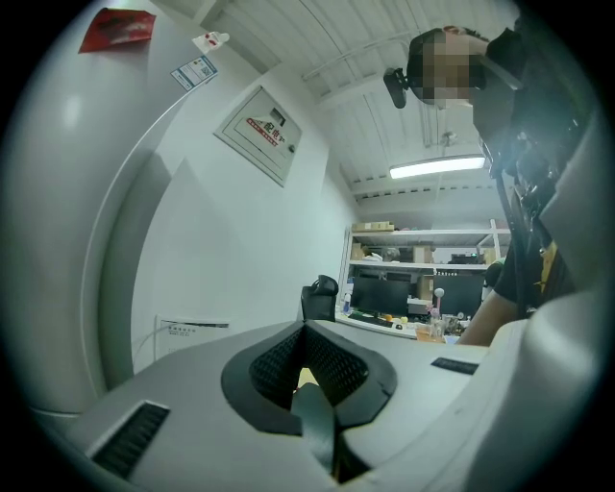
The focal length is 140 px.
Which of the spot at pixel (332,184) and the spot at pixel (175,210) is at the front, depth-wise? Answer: The spot at pixel (175,210).
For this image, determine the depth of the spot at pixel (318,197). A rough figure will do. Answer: 1.1m.
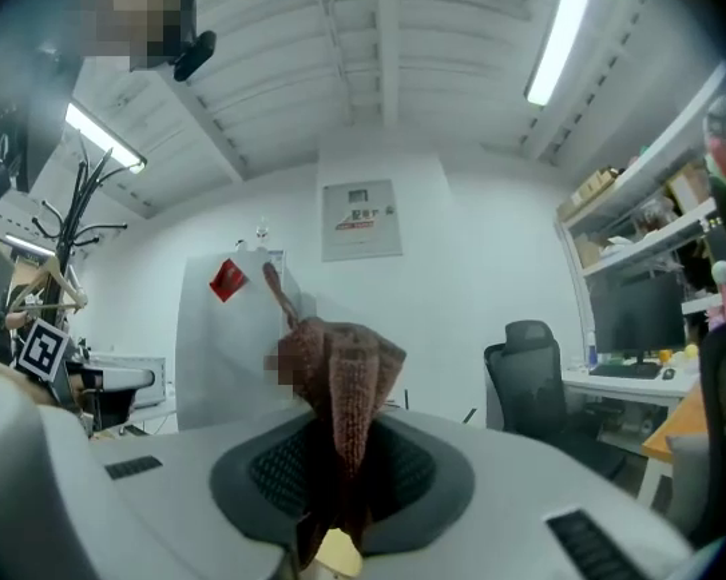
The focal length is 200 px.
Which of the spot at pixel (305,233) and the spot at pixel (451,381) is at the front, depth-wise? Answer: The spot at pixel (451,381).
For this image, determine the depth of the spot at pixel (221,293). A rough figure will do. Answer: 0.7m.
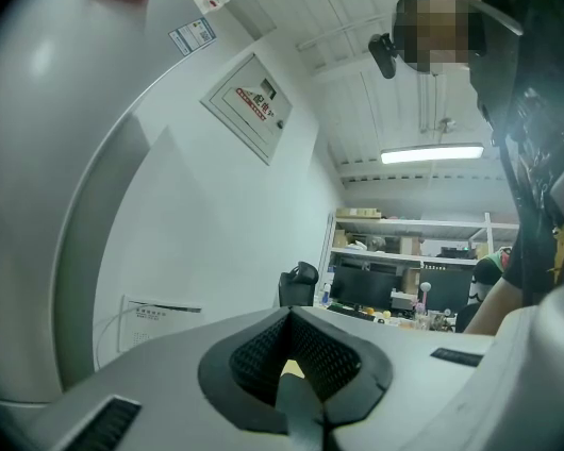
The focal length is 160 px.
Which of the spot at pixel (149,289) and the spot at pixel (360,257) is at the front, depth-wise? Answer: The spot at pixel (149,289).
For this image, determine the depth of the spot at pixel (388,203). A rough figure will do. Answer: 2.4m.
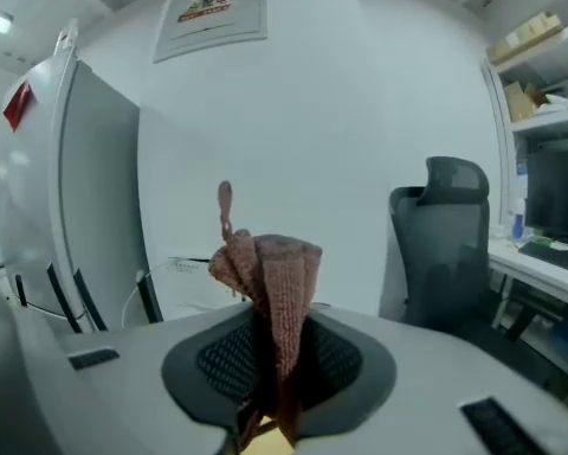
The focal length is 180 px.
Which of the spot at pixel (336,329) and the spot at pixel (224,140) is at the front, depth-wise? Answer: The spot at pixel (336,329).
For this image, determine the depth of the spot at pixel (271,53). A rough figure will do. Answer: 0.4m.
